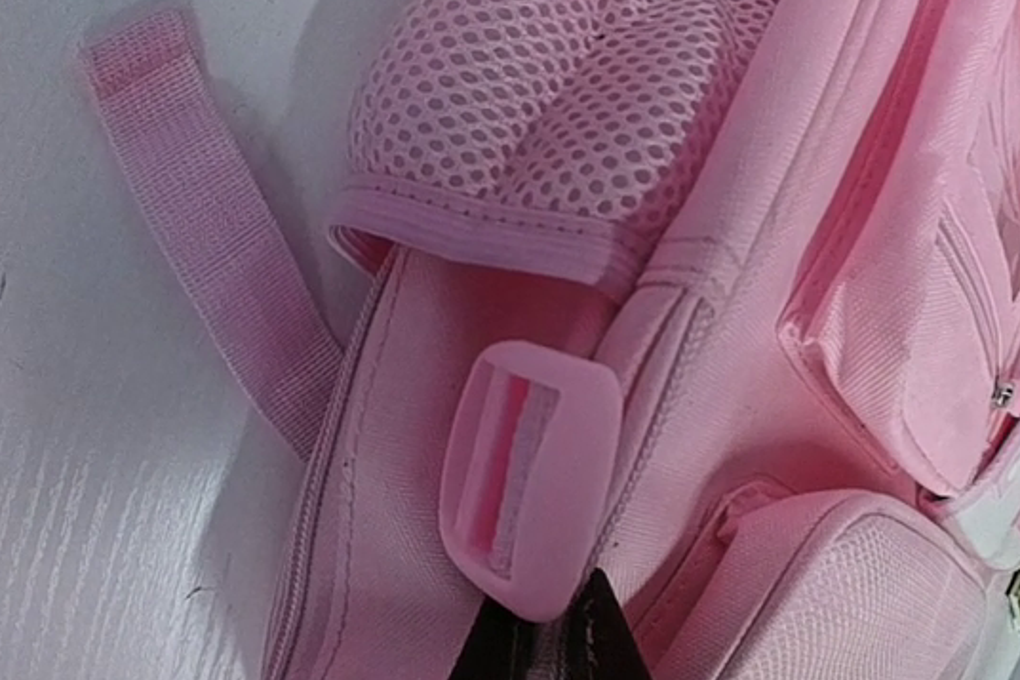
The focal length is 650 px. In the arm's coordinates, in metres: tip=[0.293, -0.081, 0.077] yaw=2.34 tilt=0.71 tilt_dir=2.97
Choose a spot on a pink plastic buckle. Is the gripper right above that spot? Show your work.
Pink plastic buckle: pixel (526, 463)
Going straight down, the gripper lands at: (382, 445)
Offset right in the picture ≈ -0.011 m (measured in the arm's xy plane; from this camera angle, the point appears right of the landing spot)
Offset up in the picture ≈ 0.026 m (measured in the arm's xy plane; from this camera angle, the point appears below the landing spot)
Picture right, in the arm's axes = (cos(yaw), sin(yaw)) = (cos(2.34), sin(2.34)) = (-0.696, 0.718)
Picture up, in the arm's axes = (-sin(yaw), cos(yaw)) = (-0.718, -0.696)
Move = offset right × picture right + offset up × picture up = -0.011 × (-0.696, 0.718) + 0.026 × (-0.718, -0.696) = (-0.011, -0.026) m
New position = tip + move = (0.293, -0.081) + (-0.011, -0.026) = (0.282, -0.107) m
Length of the move = √((-0.011)² + (-0.026)²) = 0.028 m
Lined up (within 0.02 m)? 0.028 ≥ 0.02, so no
